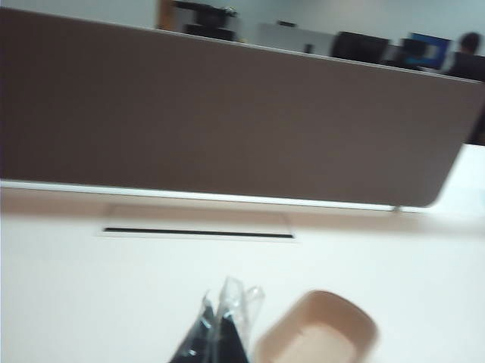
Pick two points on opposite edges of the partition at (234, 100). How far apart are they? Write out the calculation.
Actual size: about 32.1 cm
Edge pixels: (221, 192), (243, 46)
Apparent size = sqrt((243 - 221)^2 + (192 - 46)^2) = 148 px
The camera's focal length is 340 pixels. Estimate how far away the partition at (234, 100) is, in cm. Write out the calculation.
Depth = focal length * actual size / apparent size = 340 * 32.1 / 148 = 73.7 cm
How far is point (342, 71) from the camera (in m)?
0.69
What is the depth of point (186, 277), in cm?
56.3
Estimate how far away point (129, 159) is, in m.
0.73
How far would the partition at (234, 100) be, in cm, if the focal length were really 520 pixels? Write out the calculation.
Depth = focal length * actual size / apparent size = 520 * 32.1 / 148 = 112.8 cm
